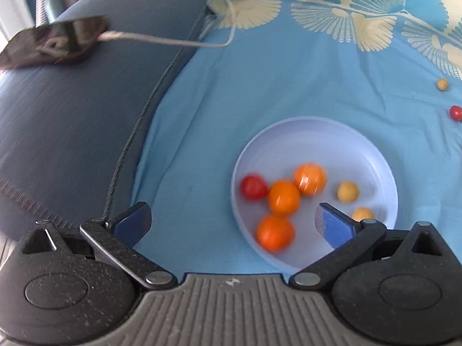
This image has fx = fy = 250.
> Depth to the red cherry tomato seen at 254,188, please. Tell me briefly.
The red cherry tomato seen at 254,188 sits about 0.267 m away.
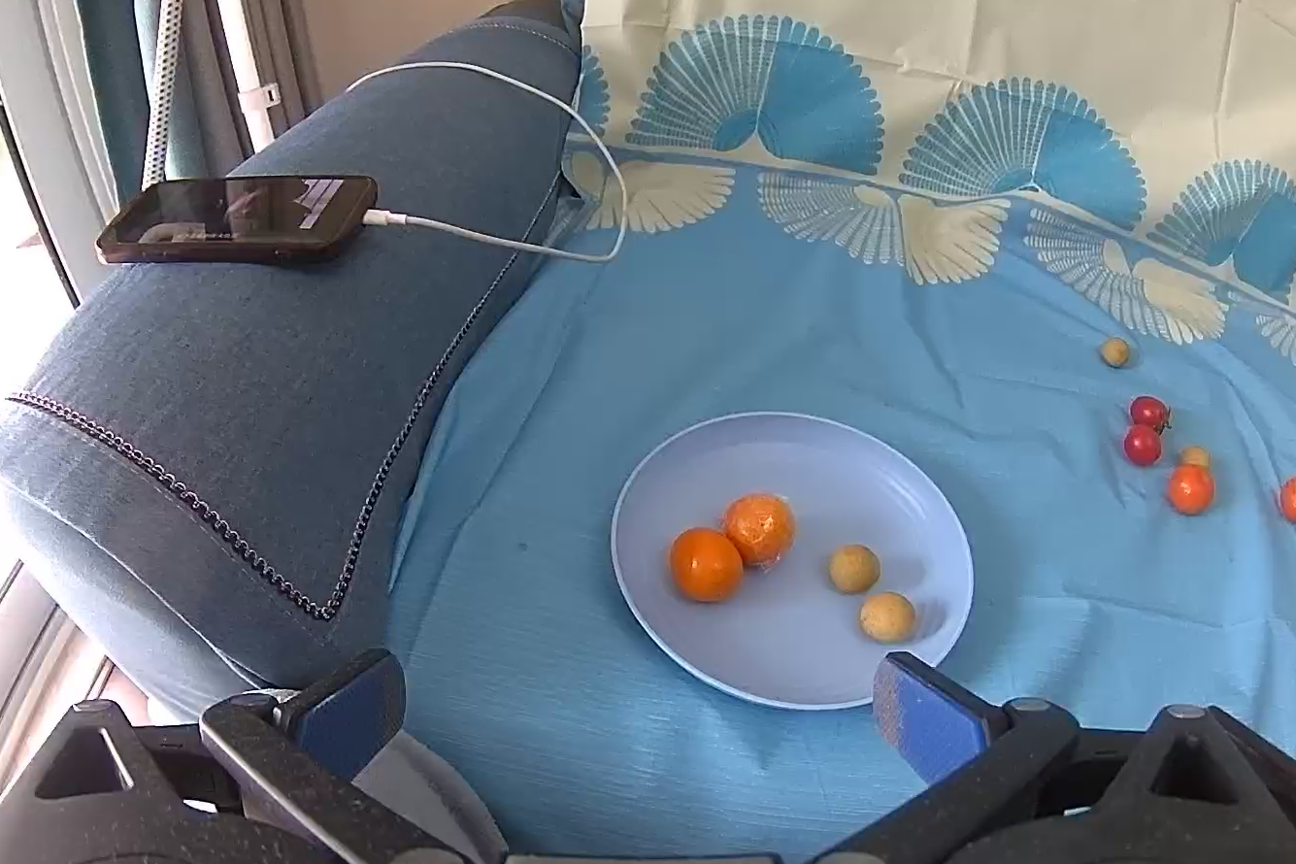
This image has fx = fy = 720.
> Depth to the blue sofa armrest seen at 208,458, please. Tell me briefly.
The blue sofa armrest seen at 208,458 sits about 0.260 m away.
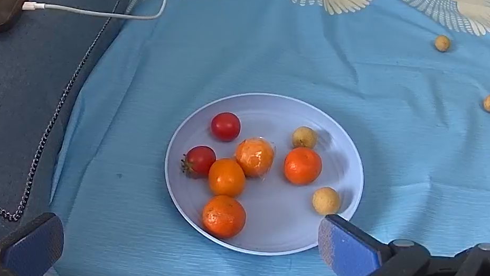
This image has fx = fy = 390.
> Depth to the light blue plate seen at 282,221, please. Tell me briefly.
The light blue plate seen at 282,221 sits about 0.356 m away.
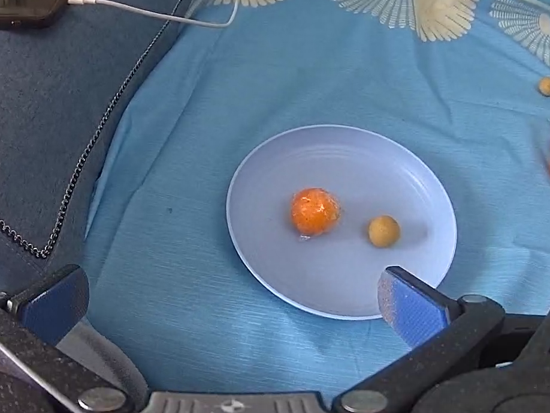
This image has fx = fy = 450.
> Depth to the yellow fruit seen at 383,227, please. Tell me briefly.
The yellow fruit seen at 383,227 sits about 0.351 m away.
